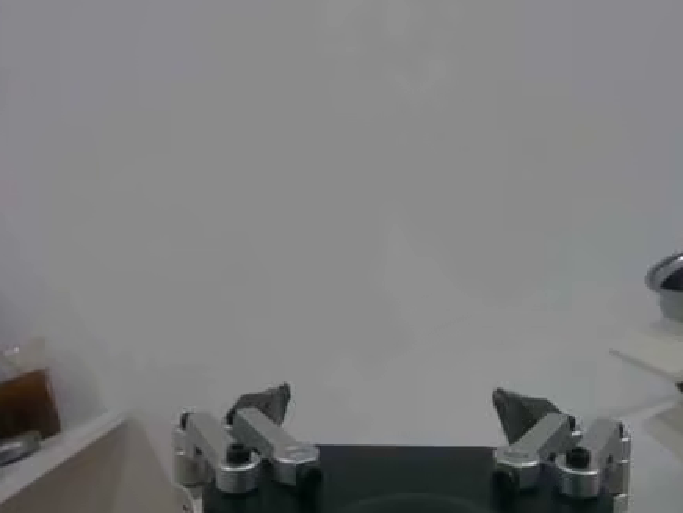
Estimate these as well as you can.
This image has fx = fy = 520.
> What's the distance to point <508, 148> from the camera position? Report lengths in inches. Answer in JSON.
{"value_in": 24.8}
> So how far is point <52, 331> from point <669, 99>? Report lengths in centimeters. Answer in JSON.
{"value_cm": 84.1}
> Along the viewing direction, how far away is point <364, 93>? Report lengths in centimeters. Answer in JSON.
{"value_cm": 64.6}
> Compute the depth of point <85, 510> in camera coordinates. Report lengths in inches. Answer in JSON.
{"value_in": 28.2}
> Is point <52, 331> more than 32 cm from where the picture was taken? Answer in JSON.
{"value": true}
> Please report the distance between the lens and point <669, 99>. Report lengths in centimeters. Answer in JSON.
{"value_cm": 60.4}
